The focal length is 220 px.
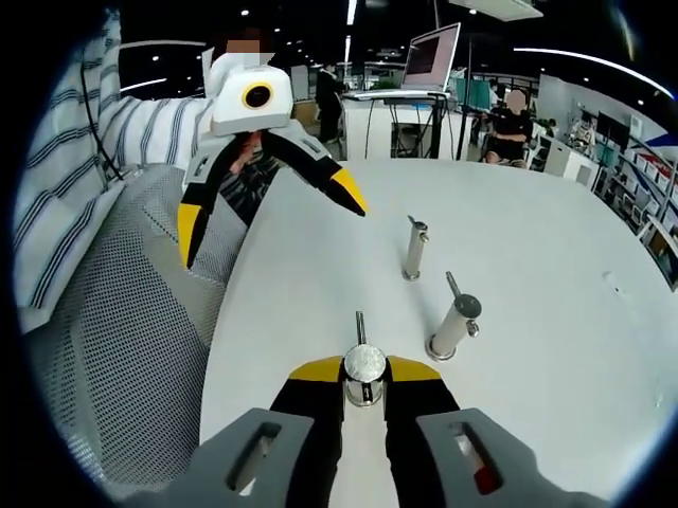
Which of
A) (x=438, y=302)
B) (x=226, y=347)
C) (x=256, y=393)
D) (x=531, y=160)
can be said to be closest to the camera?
(x=256, y=393)

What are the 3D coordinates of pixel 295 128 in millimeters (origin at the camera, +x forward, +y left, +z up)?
(201, 62, 137)

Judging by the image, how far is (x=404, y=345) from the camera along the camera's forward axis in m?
0.174

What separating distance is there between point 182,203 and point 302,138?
0.132 m

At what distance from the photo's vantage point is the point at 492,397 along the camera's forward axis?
130mm

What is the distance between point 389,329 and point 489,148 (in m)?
2.205

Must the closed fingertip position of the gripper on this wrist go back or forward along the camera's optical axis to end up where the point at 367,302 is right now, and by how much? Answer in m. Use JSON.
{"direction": "forward", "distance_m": 0.084}

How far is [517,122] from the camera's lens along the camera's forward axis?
1330 millimetres

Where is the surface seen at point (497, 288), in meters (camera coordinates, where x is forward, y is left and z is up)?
(0.210, -0.158, -0.032)

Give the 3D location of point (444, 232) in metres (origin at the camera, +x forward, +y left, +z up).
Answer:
(0.284, -0.122, 0.036)

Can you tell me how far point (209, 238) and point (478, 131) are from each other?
2.588 m

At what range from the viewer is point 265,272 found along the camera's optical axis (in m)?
0.242

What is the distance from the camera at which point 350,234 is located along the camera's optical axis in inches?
11.24

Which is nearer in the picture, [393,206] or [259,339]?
[259,339]

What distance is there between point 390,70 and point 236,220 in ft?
17.078

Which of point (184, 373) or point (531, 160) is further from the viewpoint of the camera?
point (531, 160)

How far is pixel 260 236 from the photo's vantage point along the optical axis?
293 mm

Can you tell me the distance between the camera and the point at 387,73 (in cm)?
352.1

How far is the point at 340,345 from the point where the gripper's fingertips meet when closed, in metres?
0.055

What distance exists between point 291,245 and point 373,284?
0.389 ft

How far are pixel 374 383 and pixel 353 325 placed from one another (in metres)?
0.092

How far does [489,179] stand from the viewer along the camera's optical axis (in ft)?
1.420

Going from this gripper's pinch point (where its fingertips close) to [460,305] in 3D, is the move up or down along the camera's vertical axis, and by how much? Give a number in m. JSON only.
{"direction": "up", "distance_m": 0.033}

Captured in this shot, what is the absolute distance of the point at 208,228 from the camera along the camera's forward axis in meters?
0.250

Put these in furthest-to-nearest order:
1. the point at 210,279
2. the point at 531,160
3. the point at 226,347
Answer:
the point at 531,160 > the point at 210,279 > the point at 226,347

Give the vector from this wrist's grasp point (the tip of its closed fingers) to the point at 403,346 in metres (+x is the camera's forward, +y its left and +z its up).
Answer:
(0.048, -0.037, -0.011)

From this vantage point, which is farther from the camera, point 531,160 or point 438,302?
point 531,160
